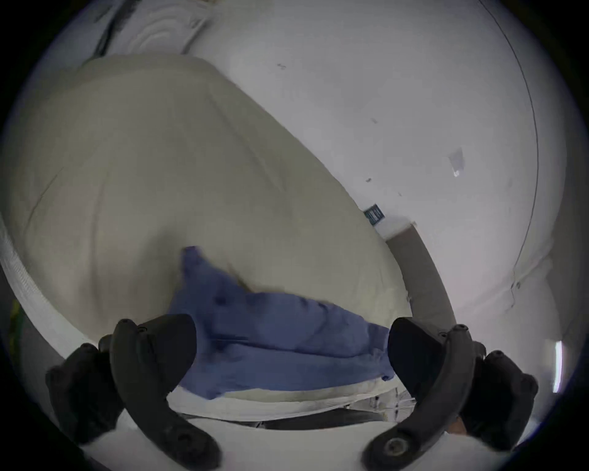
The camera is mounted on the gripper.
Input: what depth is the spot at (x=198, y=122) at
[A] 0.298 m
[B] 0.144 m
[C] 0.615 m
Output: A
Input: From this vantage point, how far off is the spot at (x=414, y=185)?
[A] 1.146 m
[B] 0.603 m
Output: A
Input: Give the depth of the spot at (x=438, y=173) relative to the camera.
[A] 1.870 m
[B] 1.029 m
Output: B
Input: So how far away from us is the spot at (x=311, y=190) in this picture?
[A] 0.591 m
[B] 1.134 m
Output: A
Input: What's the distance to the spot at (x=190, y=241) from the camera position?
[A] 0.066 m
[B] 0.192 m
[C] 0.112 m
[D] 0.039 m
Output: B
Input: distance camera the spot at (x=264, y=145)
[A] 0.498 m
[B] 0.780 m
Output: A
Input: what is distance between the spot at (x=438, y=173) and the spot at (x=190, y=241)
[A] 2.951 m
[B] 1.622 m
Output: B
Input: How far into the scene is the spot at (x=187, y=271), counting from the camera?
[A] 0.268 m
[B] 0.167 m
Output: B
